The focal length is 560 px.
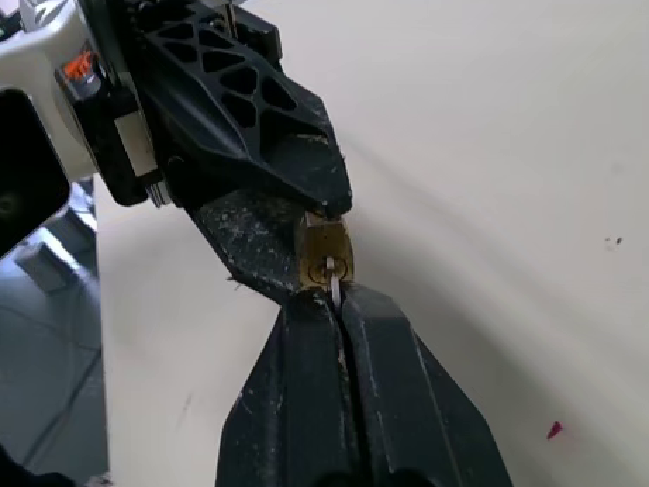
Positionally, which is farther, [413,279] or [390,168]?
[390,168]

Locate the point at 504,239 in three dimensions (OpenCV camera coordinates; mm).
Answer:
(71, -1, 225)

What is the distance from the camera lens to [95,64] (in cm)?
13.3

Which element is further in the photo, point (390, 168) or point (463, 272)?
point (390, 168)

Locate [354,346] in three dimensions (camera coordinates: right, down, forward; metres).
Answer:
(0.004, 0.014, 0.074)

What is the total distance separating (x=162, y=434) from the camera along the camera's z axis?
22.8 centimetres

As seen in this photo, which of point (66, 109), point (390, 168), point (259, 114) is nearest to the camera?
point (259, 114)

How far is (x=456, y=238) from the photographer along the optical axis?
0.238 metres

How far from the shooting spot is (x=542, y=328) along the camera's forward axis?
7.51 inches

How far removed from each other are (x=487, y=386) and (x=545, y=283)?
1.78 inches

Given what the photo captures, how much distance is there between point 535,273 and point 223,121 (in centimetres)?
14.4

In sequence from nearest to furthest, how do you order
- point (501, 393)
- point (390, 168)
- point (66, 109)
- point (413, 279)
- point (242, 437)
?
point (242, 437) < point (66, 109) < point (501, 393) < point (413, 279) < point (390, 168)

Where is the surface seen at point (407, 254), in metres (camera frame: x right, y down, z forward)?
(0.036, 0.005, 0.244)

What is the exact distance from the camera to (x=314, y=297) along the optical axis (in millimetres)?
87

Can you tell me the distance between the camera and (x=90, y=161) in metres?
0.156

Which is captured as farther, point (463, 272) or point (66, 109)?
point (463, 272)

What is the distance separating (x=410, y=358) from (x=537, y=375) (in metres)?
0.125

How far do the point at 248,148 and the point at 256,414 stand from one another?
53 mm

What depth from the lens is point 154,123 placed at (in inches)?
5.57

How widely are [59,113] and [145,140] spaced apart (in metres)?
0.024

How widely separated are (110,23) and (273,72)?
4.5 cm

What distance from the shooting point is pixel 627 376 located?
0.551ft

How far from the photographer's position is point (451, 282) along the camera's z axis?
8.75 inches
